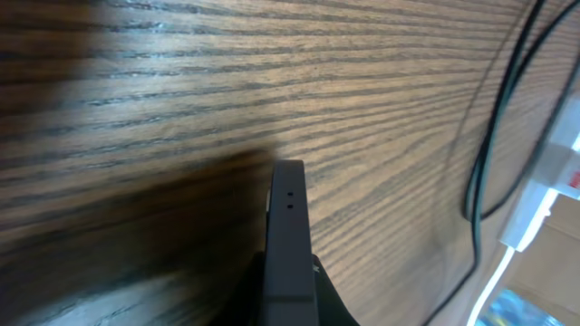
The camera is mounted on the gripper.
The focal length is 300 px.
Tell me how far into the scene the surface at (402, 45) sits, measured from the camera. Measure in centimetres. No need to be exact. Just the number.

11

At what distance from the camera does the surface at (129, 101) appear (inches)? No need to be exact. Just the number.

2

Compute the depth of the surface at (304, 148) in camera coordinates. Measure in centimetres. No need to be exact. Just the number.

10

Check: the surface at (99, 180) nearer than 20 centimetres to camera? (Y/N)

Y

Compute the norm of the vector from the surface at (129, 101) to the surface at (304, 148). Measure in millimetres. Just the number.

53

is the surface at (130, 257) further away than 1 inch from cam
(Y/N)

Y

